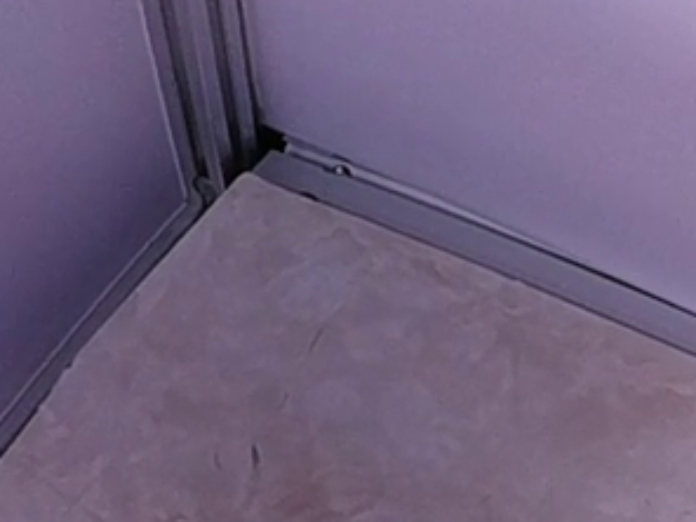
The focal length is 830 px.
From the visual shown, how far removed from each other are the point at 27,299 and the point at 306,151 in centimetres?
15.6

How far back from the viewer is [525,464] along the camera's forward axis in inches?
10.94

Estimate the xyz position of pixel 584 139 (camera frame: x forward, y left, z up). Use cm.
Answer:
(31.0, -9.0, 4.8)

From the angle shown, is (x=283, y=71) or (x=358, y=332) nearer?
(x=358, y=332)

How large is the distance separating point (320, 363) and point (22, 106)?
0.15m

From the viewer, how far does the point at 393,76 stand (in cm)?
34.9

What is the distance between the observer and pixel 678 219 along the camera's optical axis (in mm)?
308

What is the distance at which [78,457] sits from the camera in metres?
0.29

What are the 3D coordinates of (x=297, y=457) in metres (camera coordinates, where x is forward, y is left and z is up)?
(0.286, 0.018, -0.068)

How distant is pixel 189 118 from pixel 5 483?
187mm

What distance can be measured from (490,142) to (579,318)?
8.3 cm

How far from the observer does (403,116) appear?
1.186 ft

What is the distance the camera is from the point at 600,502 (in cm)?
26.6

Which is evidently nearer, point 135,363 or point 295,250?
point 135,363

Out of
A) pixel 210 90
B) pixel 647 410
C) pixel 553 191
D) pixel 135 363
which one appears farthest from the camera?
pixel 210 90

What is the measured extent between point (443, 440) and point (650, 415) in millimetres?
78

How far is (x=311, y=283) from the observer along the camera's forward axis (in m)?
0.34

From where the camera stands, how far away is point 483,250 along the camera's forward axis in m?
0.36

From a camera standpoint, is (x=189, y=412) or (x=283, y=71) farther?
(x=283, y=71)

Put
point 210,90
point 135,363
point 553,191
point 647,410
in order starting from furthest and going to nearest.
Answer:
point 210,90 > point 553,191 > point 135,363 > point 647,410

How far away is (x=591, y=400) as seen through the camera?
29.3 centimetres

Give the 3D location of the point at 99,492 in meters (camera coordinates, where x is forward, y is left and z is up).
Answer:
(0.282, 0.091, -0.080)

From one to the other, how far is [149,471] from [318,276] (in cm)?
10.5
